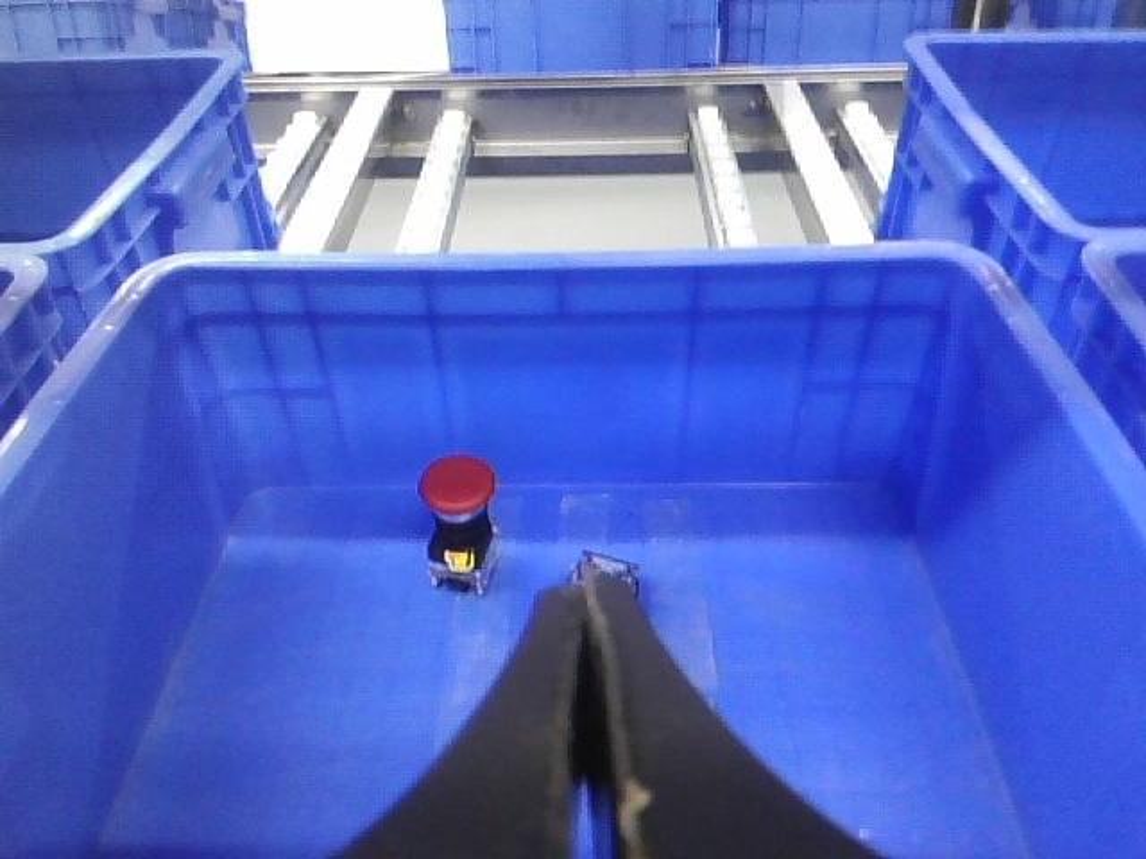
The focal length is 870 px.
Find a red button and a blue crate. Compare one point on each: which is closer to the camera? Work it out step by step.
Red button: at (455, 484), depth ≈ 43.6 cm
Blue crate: at (504, 36), depth ≈ 124.6 cm
Compare the depths: 43.6 < 124.6
Answer: red button
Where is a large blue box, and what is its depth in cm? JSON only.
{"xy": [29, 317], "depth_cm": 42.3}
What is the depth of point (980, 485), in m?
0.41
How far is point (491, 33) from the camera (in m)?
1.24
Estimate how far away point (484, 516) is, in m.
0.45
